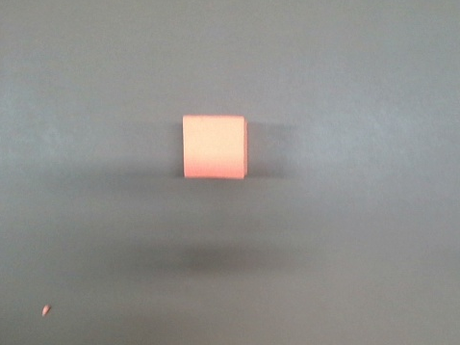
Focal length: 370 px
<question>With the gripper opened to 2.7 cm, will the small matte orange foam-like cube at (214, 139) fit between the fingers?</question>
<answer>no</answer>
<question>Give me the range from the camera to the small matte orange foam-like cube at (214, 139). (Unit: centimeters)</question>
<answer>36.3 cm</answer>
